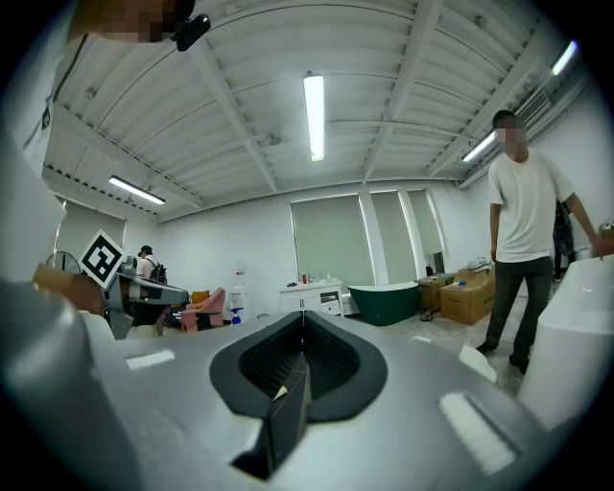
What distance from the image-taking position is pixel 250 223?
2923 millimetres

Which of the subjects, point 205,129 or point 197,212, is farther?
point 197,212

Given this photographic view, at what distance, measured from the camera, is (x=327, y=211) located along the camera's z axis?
294.2 centimetres

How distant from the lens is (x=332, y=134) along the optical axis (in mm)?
1761

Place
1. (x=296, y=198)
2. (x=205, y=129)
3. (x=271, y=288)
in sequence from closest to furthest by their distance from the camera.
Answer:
(x=205, y=129) < (x=271, y=288) < (x=296, y=198)

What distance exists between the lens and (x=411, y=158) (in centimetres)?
224.1

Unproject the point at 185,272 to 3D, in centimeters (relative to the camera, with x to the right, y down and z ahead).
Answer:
(-282.5, 71.2, 282.6)

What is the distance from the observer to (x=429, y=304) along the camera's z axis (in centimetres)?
173.0

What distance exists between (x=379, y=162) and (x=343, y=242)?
5.585ft

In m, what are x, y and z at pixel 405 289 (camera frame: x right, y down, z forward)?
(1.495, 0.696, 1.874)

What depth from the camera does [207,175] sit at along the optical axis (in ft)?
7.021

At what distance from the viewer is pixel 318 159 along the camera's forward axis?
72.90 inches

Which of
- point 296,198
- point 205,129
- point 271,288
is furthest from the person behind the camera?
point 296,198

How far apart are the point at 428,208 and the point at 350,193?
1894mm

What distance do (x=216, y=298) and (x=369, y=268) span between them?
8.710 ft

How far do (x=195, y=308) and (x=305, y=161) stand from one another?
287.7cm

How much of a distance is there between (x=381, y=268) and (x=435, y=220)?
1.824m

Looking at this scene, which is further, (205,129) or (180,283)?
(180,283)

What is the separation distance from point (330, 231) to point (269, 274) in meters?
1.463

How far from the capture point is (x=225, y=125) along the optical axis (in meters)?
1.345

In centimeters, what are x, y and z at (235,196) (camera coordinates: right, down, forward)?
(-148.1, -98.9, 283.3)

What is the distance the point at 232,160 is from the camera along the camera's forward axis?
1.963m

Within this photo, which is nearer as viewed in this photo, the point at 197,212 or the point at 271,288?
the point at 271,288
